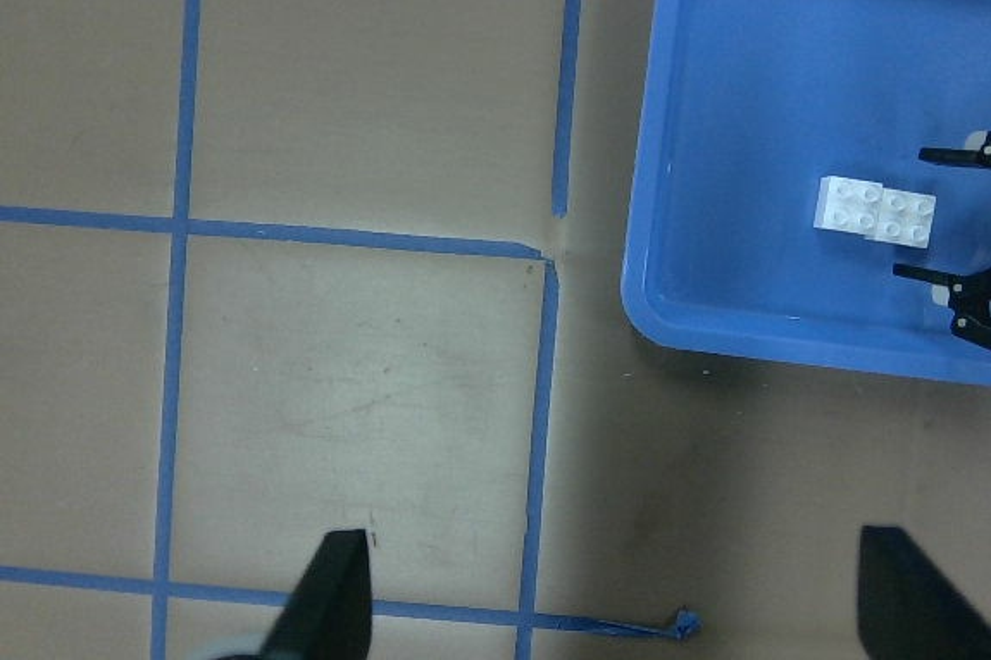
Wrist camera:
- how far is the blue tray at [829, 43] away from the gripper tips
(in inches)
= 16
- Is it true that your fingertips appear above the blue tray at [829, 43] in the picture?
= no
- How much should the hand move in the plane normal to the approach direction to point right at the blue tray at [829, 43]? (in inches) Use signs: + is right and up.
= 6, 6
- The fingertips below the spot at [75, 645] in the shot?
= no
